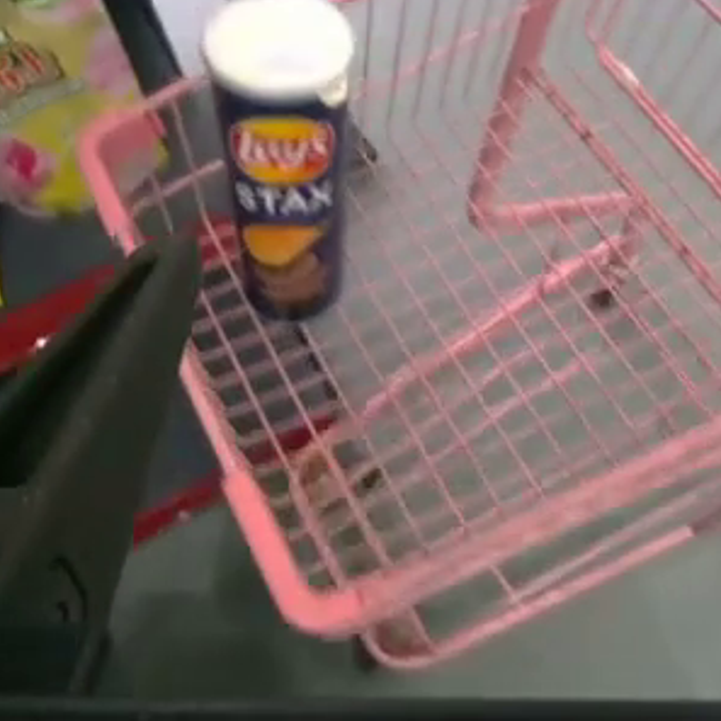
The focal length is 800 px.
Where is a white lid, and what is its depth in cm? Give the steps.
Position in the image: (280, 44)
Edges: (202, 44), (353, 44)
Span in the image = 353 - 202 = 151 px
Actual span ≈ 6.5 cm
Distance from the camera = focal length * actual span / span in the image = 800 * 6.5 / 151 = 34.4 cm
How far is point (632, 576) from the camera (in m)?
1.031
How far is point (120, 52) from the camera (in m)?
0.589
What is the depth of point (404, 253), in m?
1.229
